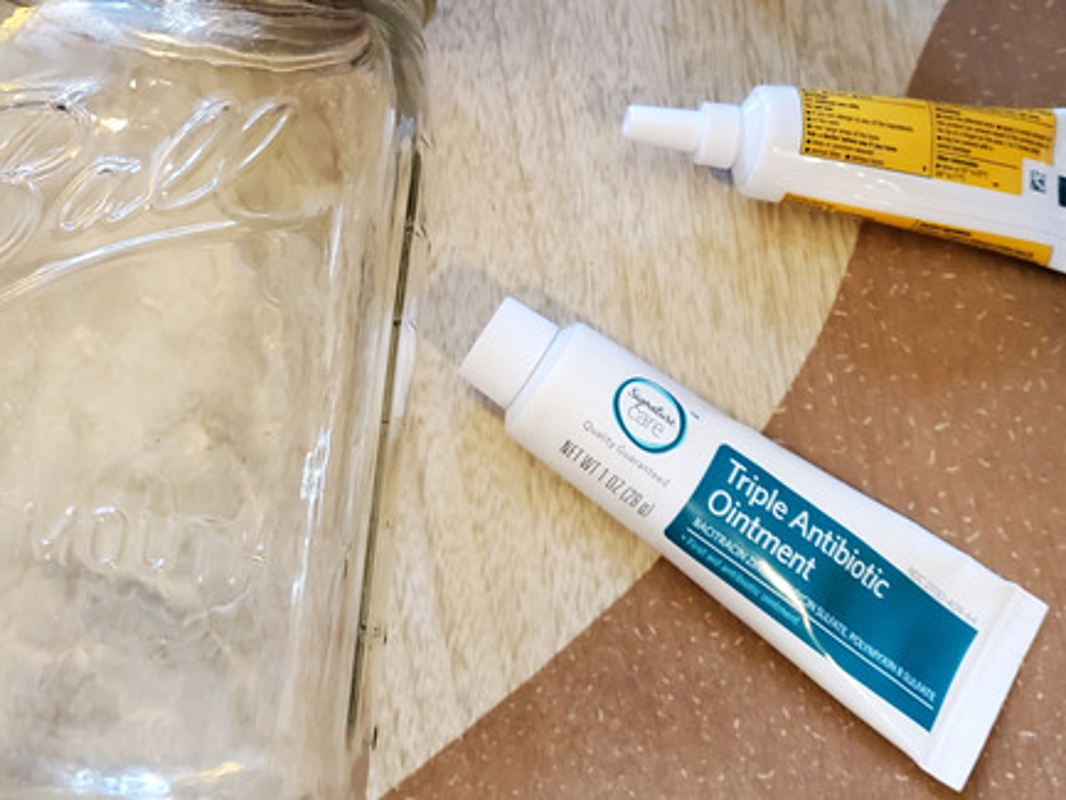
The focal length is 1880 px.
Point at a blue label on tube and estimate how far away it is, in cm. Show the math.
Position in the image: (823, 584)
Edges: (697, 488), (951, 683)
Apparent size = √((951 − 697)² + (683 − 488)²) = 320 px
Real size ≈ 6.1 cm
Depth = focal length × real size ÷ apparent size = 1880 × 6.1 ÷ 320 = 35.8 cm
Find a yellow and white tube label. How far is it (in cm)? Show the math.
Position in the image: (929, 139)
Edges: (803, 121), (1052, 153)
Apparent size = √((1052 − 803)² + (153 − 121)²) = 251 px
Real size ≈ 4.8 cm
Depth = focal length × real size ÷ apparent size = 1880 × 4.8 ÷ 251 = 36.0 cm
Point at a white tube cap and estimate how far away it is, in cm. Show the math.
Position in the image: (688, 131)
Edges: (624, 121), (737, 139)
Apparent size = √((737 − 624)² + (139 − 121)²) = 114 px
Real size ≈ 2.2 cm
Depth = focal length × real size ÷ apparent size = 1880 × 2.2 ÷ 114 = 36.3 cm
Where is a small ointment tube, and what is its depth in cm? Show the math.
Position in the image: (771, 540)
Edges: (481, 333), (998, 702)
Apparent size = √((998 − 481)² + (702 − 333)²) = 635 px
Real size ≈ 12.1 cm
Depth = focal length × real size ÷ apparent size = 1880 × 12.1 ÷ 635 = 35.8 cm
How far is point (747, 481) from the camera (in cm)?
35.9
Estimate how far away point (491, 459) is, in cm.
36.8
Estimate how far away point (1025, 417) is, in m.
0.374
